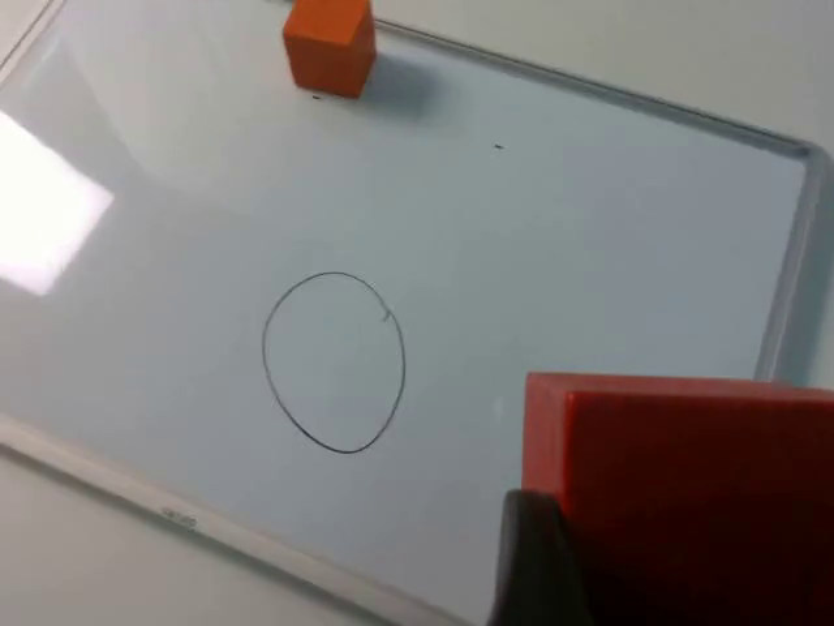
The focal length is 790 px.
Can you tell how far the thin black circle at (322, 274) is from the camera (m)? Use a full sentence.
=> The z-distance from the camera to the thin black circle at (322, 274) is 0.518 m.
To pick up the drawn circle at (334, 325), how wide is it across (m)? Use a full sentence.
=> The drawn circle at (334, 325) is roughly 0.090 m across.
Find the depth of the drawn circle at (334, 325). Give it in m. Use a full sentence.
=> The drawn circle at (334, 325) lies at roughly 0.504 m from the camera.
